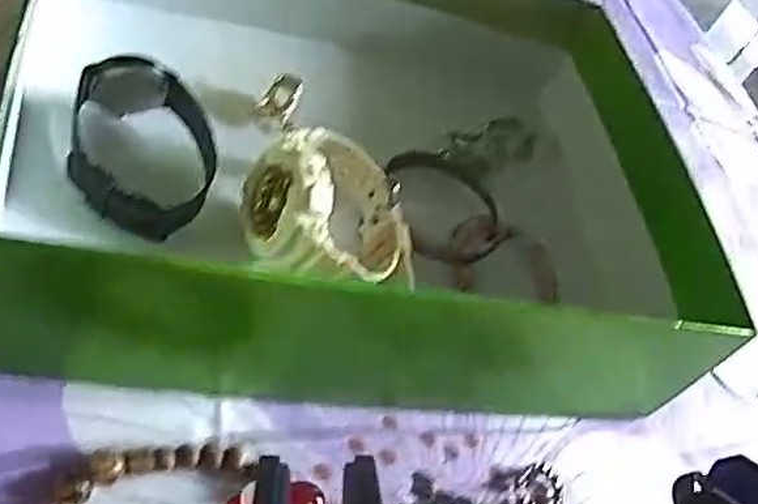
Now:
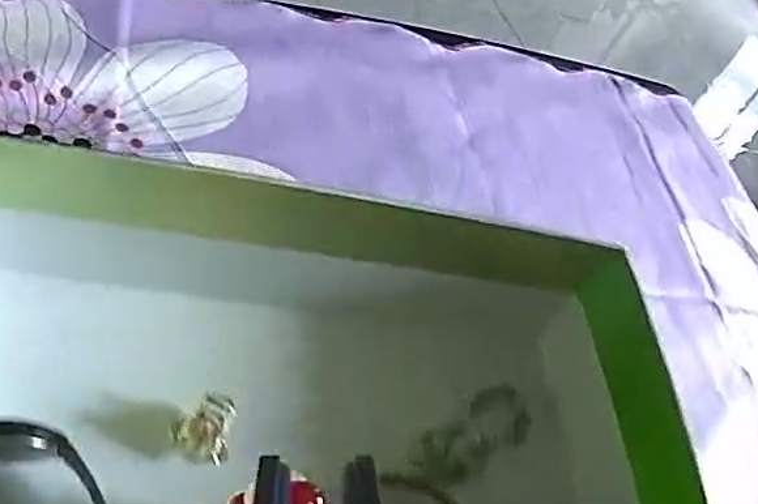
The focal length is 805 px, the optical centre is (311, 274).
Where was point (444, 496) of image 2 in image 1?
[471, 181]
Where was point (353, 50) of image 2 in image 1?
out of view
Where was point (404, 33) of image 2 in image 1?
out of view
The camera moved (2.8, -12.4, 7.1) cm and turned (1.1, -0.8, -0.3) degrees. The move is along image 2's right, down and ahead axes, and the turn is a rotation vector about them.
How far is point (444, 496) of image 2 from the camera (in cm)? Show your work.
In image 1: (471, 181)
Lens distortion: too large to triangulate
Depth by eye ≈ 30.5 cm
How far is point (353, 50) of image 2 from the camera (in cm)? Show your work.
In image 1: out of view, so can't triangulate
Depth by eye ≈ 46.6 cm
